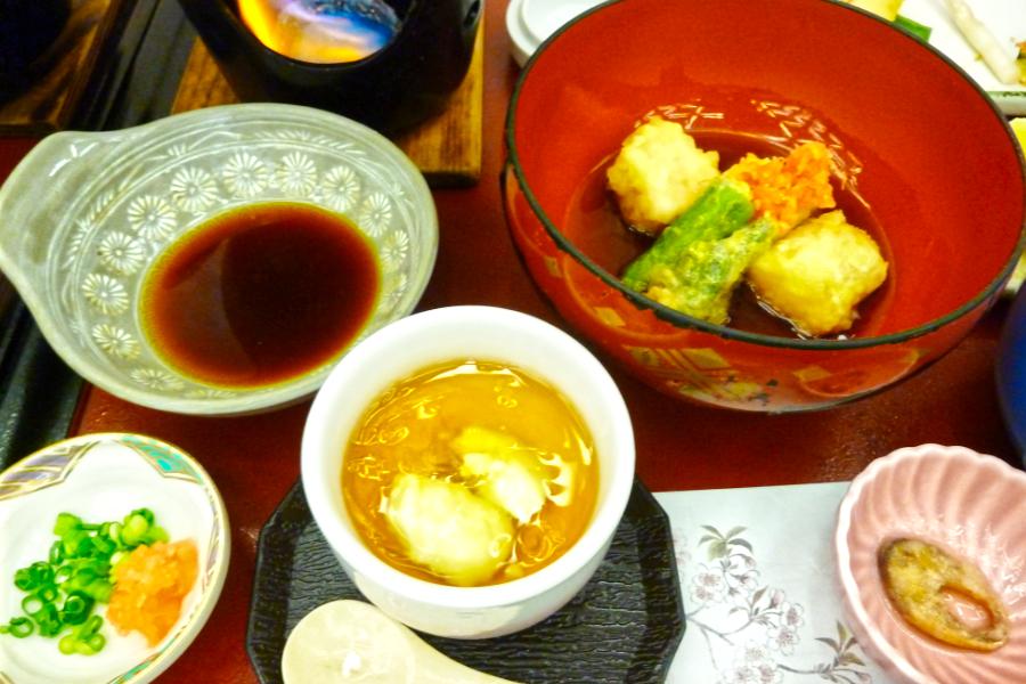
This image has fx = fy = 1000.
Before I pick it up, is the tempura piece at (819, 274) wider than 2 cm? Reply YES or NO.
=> YES
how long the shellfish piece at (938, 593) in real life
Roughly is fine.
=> 4 cm
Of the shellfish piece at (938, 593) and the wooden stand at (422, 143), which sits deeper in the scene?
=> the wooden stand
